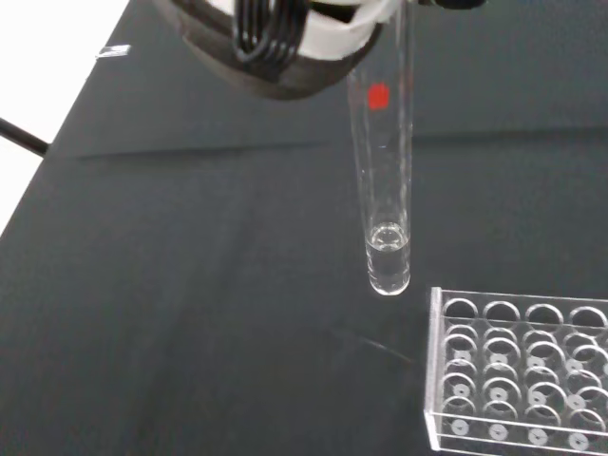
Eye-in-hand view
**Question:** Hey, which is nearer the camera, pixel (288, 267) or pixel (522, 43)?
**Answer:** pixel (288, 267)

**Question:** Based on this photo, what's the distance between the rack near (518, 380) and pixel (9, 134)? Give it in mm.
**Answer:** 909

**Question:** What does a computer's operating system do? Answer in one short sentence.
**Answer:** It manages the computer's hardware and lets other programs run.

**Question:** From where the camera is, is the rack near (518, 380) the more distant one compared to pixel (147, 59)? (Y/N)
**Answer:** N

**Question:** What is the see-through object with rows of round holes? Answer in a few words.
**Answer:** a clear test tube rack

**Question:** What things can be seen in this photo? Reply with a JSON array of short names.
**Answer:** ["test tube", "clear liquid", "clear rack", "black cloth", "gripper"]

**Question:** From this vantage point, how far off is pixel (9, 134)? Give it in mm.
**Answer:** 983

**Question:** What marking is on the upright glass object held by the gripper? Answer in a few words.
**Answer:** a small red square

